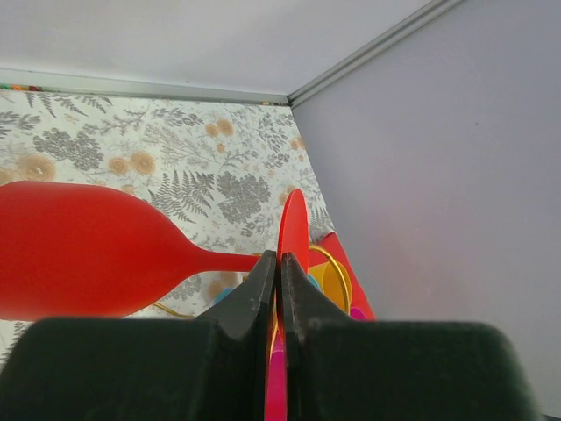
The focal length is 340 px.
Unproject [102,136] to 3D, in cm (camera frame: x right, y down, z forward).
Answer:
(-27.0, -11.8, 50.6)

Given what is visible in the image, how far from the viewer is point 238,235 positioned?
650mm

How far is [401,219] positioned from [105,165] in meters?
0.662

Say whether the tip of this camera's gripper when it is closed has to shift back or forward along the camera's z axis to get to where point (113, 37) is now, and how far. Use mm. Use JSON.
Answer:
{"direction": "forward", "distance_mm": 311}

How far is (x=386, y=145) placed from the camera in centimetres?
83.1

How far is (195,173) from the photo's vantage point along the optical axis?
0.616 m

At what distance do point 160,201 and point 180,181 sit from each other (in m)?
0.055

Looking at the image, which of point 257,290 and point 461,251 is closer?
point 257,290

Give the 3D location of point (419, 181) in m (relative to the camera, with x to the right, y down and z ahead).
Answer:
(0.323, -0.078, 0.801)

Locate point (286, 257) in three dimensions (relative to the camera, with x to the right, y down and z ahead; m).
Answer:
(0.001, 0.016, 0.133)

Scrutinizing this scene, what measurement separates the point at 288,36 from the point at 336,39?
0.428ft

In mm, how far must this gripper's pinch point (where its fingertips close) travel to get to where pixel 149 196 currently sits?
440

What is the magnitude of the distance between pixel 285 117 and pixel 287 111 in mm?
26

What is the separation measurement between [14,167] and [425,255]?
810 millimetres

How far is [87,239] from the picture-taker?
15.5 centimetres

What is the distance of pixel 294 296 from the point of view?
0.306 feet

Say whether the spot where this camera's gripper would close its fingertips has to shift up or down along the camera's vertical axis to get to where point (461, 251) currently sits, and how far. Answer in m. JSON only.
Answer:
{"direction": "down", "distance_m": 0.064}

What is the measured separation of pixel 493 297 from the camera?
0.756 meters

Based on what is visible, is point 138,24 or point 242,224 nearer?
point 138,24

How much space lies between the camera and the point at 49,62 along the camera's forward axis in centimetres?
46.6

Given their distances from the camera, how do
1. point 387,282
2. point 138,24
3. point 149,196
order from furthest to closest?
point 387,282 > point 149,196 > point 138,24

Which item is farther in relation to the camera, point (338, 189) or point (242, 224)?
point (338, 189)

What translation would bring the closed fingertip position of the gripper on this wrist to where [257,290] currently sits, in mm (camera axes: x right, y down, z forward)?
(-3, 3, -51)

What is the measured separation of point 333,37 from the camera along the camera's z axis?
2.281 ft

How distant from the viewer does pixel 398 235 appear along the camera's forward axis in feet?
2.815

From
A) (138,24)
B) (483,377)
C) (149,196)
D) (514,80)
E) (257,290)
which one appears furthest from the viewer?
(514,80)

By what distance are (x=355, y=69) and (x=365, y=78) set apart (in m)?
0.036
